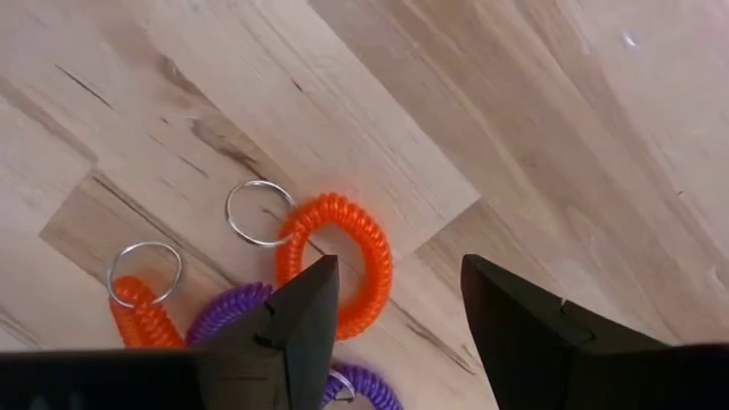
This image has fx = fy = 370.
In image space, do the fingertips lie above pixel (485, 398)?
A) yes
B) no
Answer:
A)
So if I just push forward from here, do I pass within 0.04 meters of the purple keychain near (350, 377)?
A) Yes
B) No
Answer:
B)
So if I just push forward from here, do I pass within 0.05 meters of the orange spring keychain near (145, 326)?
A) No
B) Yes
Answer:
A)
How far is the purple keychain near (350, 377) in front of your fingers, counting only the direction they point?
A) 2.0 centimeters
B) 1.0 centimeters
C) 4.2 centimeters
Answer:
A)
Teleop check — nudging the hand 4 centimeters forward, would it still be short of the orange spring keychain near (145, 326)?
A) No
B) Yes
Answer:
A)
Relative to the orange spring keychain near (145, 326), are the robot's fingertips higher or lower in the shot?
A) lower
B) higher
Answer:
B)
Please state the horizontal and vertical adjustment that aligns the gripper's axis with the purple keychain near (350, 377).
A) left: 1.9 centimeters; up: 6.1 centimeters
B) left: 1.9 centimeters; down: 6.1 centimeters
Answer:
B)
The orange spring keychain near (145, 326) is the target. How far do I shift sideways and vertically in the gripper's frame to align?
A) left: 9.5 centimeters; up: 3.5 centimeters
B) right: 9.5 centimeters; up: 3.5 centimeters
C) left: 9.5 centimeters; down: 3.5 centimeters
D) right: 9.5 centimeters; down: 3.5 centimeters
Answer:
C)
